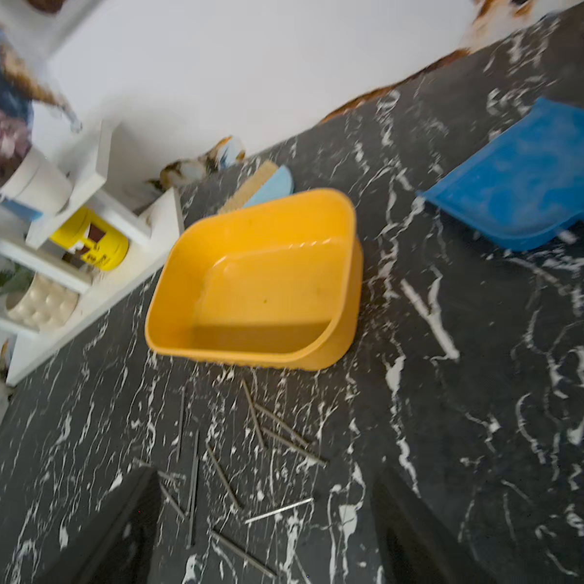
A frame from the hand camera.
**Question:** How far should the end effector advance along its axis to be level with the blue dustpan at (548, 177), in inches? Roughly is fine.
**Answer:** 9

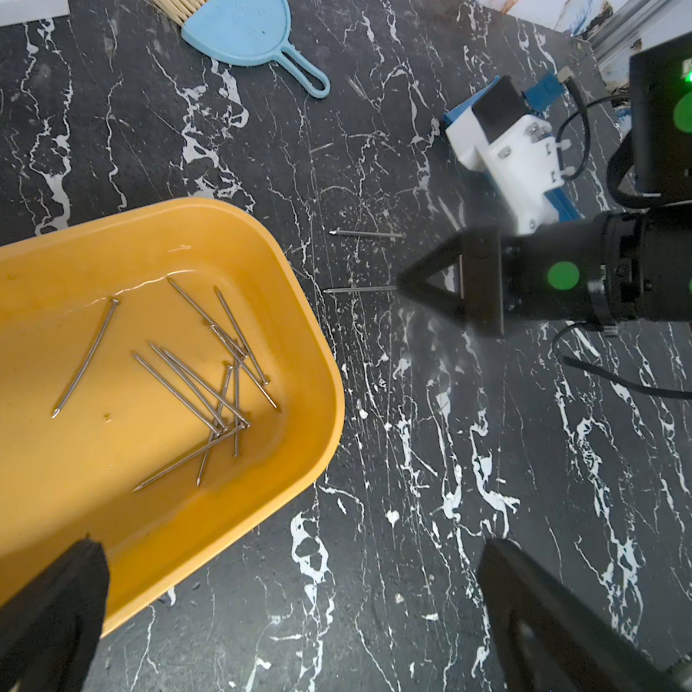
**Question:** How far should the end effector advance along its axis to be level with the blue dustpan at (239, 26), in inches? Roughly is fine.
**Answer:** 14

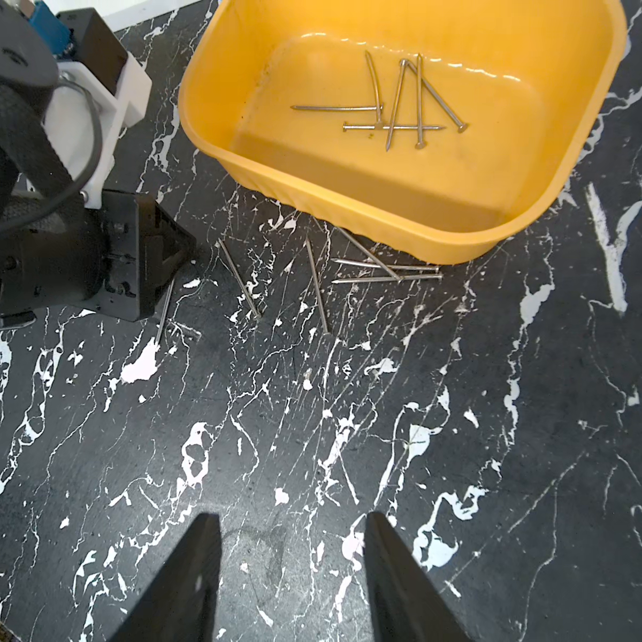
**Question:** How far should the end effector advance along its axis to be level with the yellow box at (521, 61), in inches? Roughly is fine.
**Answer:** 9

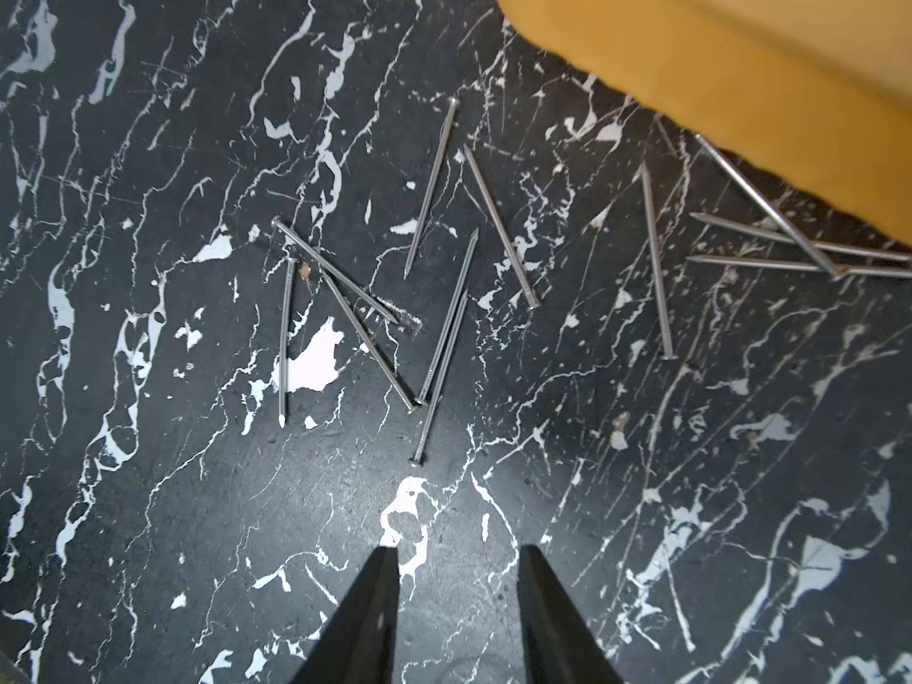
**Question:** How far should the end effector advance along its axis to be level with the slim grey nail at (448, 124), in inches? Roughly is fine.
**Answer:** 5

